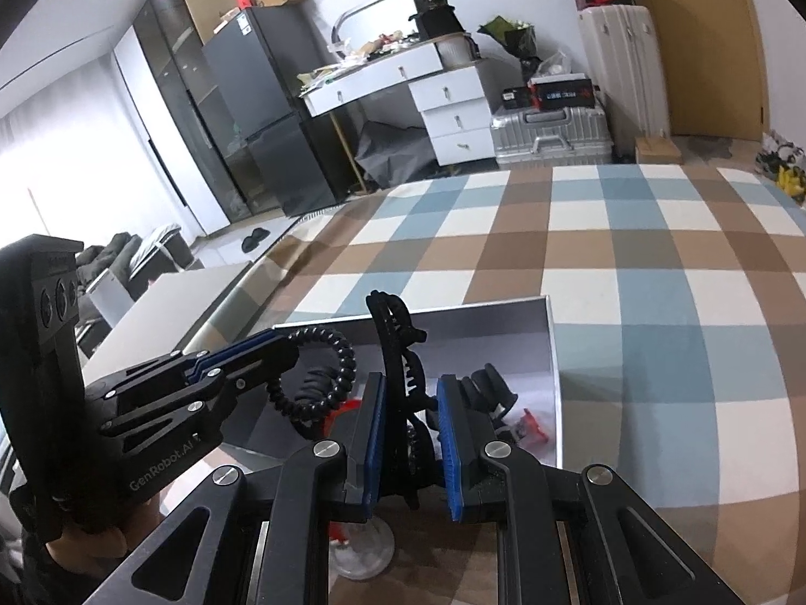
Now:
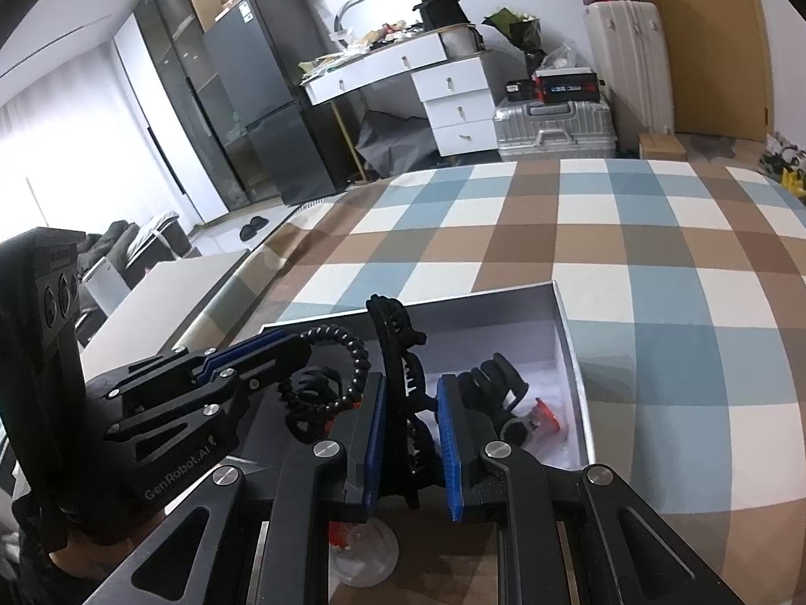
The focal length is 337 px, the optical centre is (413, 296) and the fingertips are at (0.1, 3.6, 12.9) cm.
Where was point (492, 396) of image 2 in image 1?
[480, 407]
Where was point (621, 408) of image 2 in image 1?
[609, 407]
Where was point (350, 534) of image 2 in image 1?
[348, 528]
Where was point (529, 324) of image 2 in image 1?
[520, 336]
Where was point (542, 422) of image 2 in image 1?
[528, 433]
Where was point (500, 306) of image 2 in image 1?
[491, 318]
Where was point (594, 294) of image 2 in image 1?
[584, 298]
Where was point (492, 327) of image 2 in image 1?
[483, 337]
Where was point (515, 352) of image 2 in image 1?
[506, 363]
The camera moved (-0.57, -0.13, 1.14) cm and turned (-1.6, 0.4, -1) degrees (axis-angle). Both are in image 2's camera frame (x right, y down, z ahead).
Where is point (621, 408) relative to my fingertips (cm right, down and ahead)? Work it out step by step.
Match in image 1: (609, 407)
Lens distortion: too large to triangulate
Depth by eye ≈ 15.4 cm
Right of the camera ≈ 11.6 cm
Down from the camera ≈ 6.2 cm
From the fingertips = (right, down, depth) − fingertips = (11.6, 6.2, 15.4) − (0.1, 3.6, 12.9) = (11.5, 2.6, 2.5) cm
Between the fingers? no
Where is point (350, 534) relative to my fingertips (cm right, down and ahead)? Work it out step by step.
Match in image 1: (348, 528)
Lens distortion: too large to triangulate
Depth by eye ≈ 14.0 cm
Right of the camera ≈ -3.2 cm
Down from the camera ≈ 12.2 cm
From the fingertips = (right, down, depth) − fingertips = (-3.2, 12.2, 14.0) − (0.1, 3.6, 12.9) = (-3.3, 8.6, 1.1) cm
Between the fingers? no
